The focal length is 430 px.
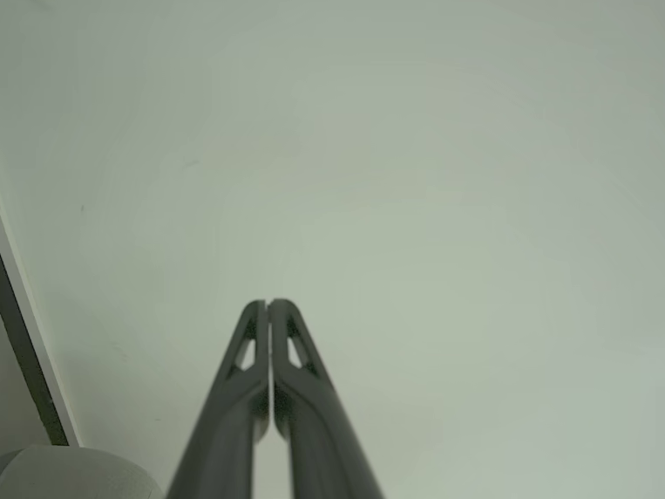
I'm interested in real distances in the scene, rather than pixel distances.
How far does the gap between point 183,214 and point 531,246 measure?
55.8 centimetres

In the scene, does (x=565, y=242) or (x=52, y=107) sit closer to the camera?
(x=52, y=107)

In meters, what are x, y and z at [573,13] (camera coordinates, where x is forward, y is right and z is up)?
(0.590, 0.297, 0.293)

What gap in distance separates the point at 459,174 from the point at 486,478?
2.464 ft

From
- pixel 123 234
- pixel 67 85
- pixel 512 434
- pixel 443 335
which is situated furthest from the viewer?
pixel 512 434

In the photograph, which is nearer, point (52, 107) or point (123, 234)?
point (52, 107)

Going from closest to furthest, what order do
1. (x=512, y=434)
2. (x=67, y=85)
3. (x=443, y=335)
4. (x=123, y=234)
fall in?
1. (x=67, y=85)
2. (x=123, y=234)
3. (x=443, y=335)
4. (x=512, y=434)

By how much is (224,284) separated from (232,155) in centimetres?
22.3

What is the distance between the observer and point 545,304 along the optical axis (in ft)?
2.613

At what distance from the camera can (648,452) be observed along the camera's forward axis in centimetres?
101.6

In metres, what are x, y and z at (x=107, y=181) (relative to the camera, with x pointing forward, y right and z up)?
(0.605, -0.340, 0.107)

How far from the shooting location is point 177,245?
0.667 m

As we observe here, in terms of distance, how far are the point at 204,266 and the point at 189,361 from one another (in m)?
0.217

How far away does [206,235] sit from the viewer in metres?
0.666

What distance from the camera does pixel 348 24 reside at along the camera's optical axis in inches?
22.04

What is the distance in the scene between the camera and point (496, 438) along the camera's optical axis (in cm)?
95.0

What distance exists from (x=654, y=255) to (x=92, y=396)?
106.0 centimetres

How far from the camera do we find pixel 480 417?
916 mm

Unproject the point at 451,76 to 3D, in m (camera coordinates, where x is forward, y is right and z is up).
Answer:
(0.606, 0.153, 0.228)

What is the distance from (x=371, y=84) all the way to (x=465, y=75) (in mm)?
123

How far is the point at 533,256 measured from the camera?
74.9 centimetres

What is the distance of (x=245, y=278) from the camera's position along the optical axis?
0.708 metres

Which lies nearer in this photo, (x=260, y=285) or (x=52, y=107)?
(x=52, y=107)
